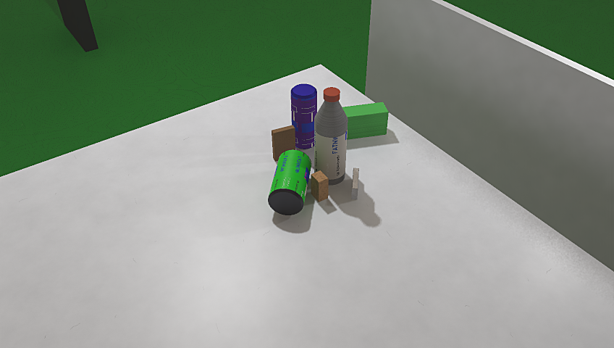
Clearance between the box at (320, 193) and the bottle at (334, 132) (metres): 0.02
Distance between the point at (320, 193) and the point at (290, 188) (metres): 0.08
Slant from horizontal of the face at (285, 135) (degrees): 90
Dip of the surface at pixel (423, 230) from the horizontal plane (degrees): 0
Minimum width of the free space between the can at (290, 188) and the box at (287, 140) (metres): 0.04
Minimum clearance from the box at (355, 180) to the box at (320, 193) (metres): 0.04
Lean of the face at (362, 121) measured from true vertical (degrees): 0
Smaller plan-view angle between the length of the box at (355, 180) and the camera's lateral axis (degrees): 84
